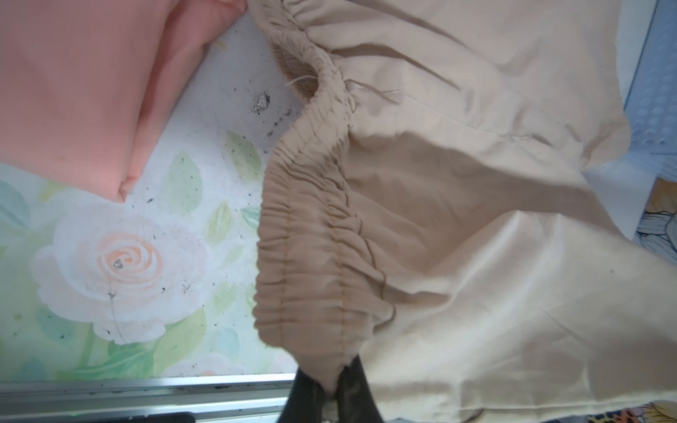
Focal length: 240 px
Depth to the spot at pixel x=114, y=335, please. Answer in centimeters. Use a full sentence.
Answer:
The estimated depth of the spot at pixel x=114, y=335 from the camera is 20 centimeters.
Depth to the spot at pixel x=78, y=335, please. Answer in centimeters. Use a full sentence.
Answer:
The estimated depth of the spot at pixel x=78, y=335 from the camera is 19 centimeters.
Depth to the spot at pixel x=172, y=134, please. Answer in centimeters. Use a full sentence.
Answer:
The estimated depth of the spot at pixel x=172, y=134 from the camera is 19 centimeters.
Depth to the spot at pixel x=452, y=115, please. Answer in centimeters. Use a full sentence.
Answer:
The estimated depth of the spot at pixel x=452, y=115 from the camera is 21 centimeters.
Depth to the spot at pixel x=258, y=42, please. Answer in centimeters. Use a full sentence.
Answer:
The estimated depth of the spot at pixel x=258, y=42 from the camera is 20 centimeters.
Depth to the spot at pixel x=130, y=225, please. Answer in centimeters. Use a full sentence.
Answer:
The estimated depth of the spot at pixel x=130, y=225 from the camera is 19 centimeters.
